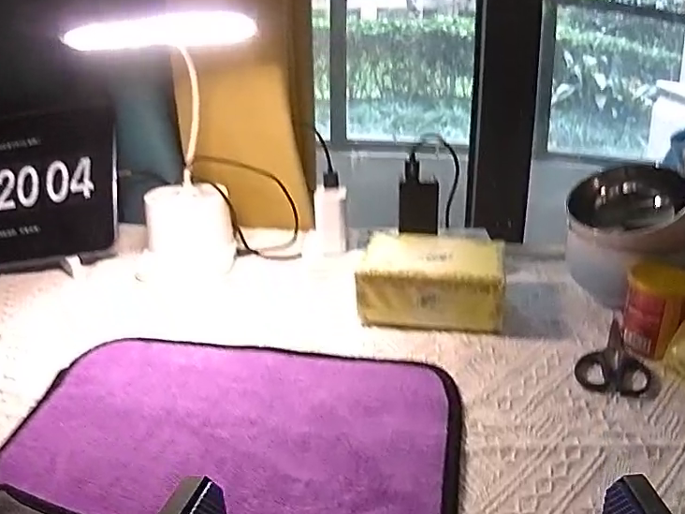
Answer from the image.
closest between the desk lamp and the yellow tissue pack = yellow tissue pack
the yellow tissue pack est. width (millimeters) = 118
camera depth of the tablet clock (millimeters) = 534
